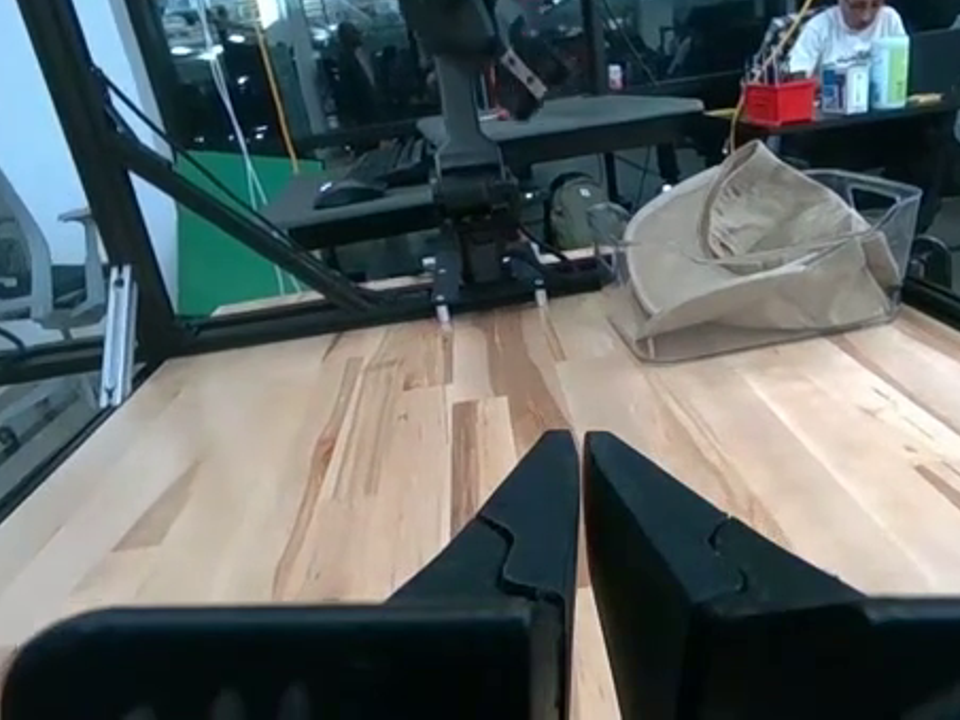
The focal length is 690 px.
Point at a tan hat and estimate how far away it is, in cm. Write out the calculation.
Location: (757, 262)
Edge pixels: (623, 270), (866, 221)
Apparent span = √((866 − 623)² + (270 − 221)²) = 248 px
True span ≈ 21.7 cm
Distance = focal length × true span ÷ apparent span = 690 × 21.7 ÷ 248 = 60.4 cm
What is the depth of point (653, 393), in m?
0.527
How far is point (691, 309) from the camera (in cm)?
57.3
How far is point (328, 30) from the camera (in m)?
3.438
